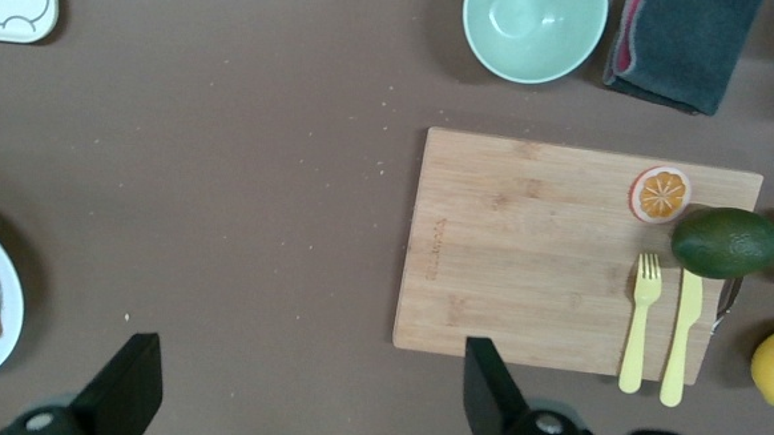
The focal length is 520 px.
For alignment with the cutting board at pixel column 527, row 242, the direction of travel is right.
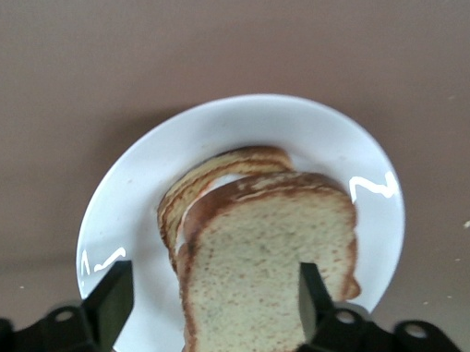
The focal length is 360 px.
For alignment with the bread at pixel column 251, row 229, the direction of travel is right.
